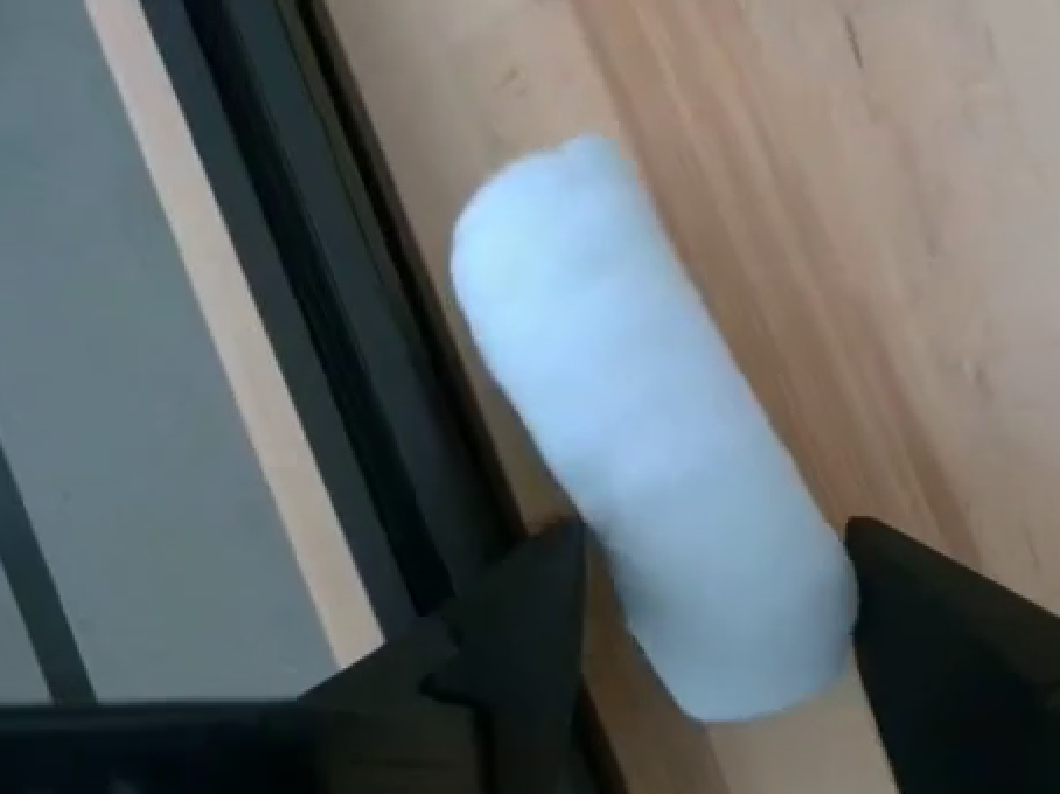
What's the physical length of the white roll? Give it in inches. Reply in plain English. I'd put the white roll at 3.0in.
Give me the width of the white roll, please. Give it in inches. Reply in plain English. Approximately 1.1in.
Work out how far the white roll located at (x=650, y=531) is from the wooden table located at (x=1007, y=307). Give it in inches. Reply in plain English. Close to 2.5in.
